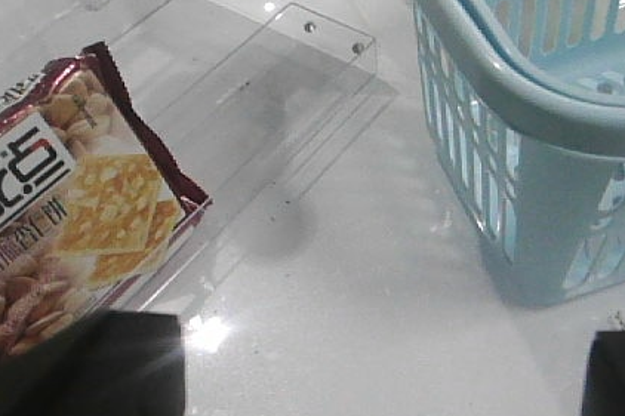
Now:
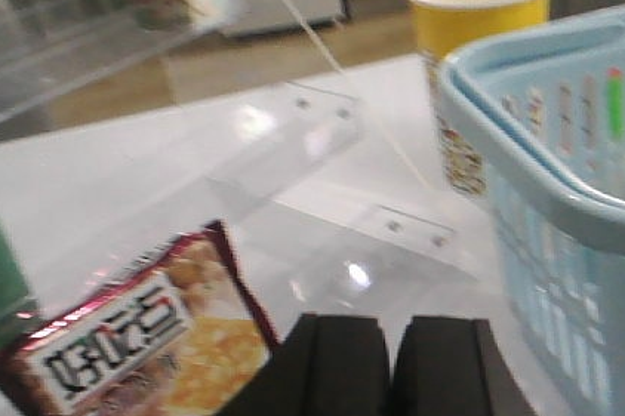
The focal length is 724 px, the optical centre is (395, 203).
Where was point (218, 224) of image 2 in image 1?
[101, 45]
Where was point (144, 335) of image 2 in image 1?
[21, 183]
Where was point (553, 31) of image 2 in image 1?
out of view
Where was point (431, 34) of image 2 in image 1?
out of view
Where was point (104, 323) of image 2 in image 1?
out of view
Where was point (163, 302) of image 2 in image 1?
[41, 145]
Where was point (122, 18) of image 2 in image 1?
out of view
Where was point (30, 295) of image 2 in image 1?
out of view
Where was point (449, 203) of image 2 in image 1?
out of view
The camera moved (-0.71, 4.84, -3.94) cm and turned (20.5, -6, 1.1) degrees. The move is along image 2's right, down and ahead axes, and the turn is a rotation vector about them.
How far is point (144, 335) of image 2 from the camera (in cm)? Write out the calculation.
Same point in image 1: (21, 183)
Lens distortion: small
Without the rotation = (21, 183) rotated by (-20.5, 6, -1.1) degrees = (97, 453)
Disparity in y = 453 - 335 = 118 px
Pixels from centre = 453 - 203 = 250 px
Depth = (focal length * move down - pixels from centre * move ahead) / disparity = (724 * 4.84 - 250 * (-3.94)) / 118 = (3504.16 - (-985)) / 118 = 4489.16 / 118 = 38.0 cm
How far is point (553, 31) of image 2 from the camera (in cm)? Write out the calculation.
Same point in image 1: out of view, so can't triangulate
Depth by eye ~ 45.4 cm
